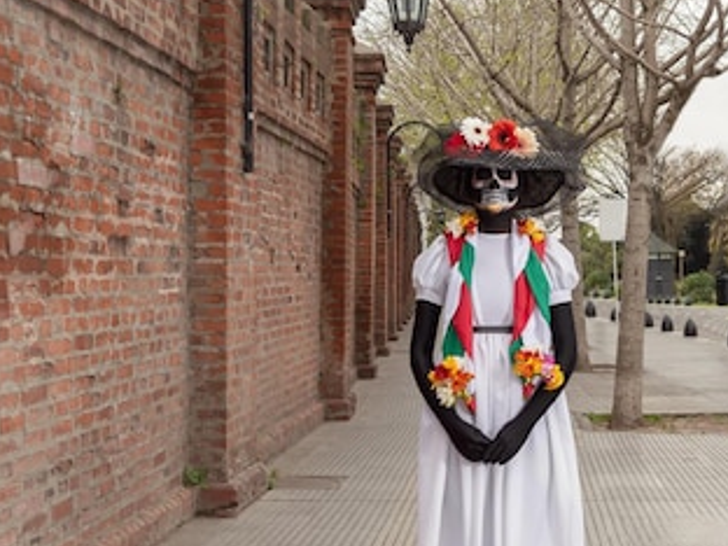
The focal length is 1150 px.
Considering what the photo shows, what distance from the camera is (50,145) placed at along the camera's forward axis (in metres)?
5.43

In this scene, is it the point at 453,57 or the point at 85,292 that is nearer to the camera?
the point at 85,292

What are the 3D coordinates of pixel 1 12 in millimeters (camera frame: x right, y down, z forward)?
(-1471, -1059, 4983)

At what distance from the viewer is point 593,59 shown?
19434 mm

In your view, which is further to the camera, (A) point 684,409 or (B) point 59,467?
(A) point 684,409

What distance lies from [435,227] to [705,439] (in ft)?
130

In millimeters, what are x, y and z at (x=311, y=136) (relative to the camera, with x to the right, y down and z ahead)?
(-504, -1350, 11627)

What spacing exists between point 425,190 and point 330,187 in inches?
357

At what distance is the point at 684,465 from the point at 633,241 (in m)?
3.20

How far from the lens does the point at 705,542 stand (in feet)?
20.9

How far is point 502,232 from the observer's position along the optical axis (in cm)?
397

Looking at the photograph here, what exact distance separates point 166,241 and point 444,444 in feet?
12.4

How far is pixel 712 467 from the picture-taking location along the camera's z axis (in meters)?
8.90

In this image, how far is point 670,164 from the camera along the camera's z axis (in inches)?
2240

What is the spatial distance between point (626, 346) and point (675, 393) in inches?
136

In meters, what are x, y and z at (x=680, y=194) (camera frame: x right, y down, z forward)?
(15.38, -3.85, 54.75)

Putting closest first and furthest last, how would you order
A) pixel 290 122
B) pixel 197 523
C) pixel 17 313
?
pixel 17 313 → pixel 197 523 → pixel 290 122

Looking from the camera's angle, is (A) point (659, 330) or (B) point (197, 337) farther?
(A) point (659, 330)

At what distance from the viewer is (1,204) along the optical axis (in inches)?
193

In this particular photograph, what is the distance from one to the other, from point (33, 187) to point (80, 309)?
756 millimetres

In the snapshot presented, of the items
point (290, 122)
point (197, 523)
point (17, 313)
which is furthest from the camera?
point (290, 122)

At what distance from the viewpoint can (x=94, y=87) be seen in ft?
19.8

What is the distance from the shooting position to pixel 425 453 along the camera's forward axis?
3837 millimetres
